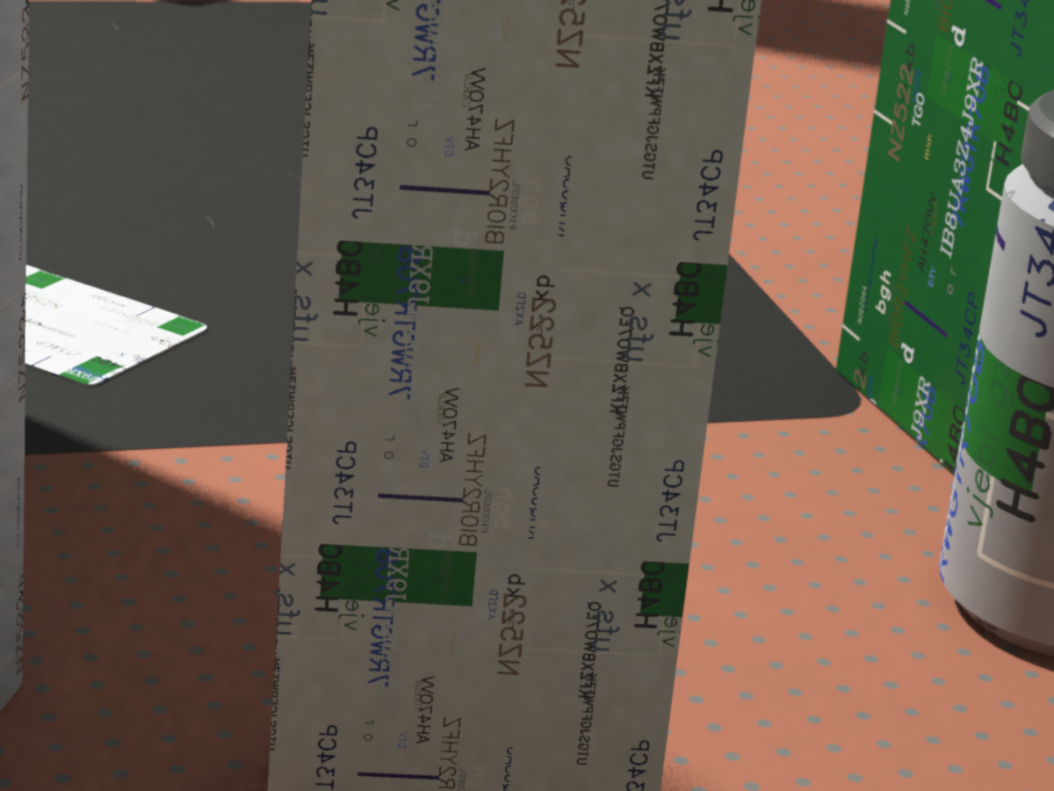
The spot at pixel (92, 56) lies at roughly 97.6 cm from the camera.
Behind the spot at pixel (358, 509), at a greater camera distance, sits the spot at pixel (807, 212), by 44.0 cm.
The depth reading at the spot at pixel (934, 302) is 71.4 cm.
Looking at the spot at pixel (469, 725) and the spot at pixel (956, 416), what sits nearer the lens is the spot at pixel (469, 725).
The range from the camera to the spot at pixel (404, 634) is 46.2 cm.
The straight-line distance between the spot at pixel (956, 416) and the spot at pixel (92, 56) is 40.5 cm.
